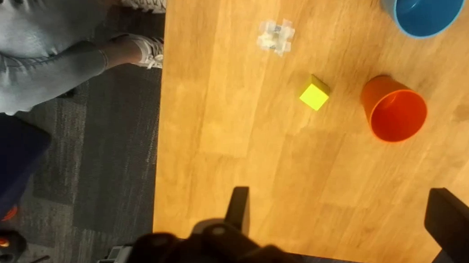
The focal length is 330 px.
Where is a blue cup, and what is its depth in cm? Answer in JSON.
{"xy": [424, 14], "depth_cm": 40.7}
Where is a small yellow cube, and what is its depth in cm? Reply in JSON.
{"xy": [315, 94], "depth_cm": 47.0}
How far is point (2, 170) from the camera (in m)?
1.128
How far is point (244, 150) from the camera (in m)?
0.552
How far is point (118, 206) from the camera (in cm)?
156.9
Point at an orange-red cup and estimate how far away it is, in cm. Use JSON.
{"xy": [393, 111], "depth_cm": 49.6}
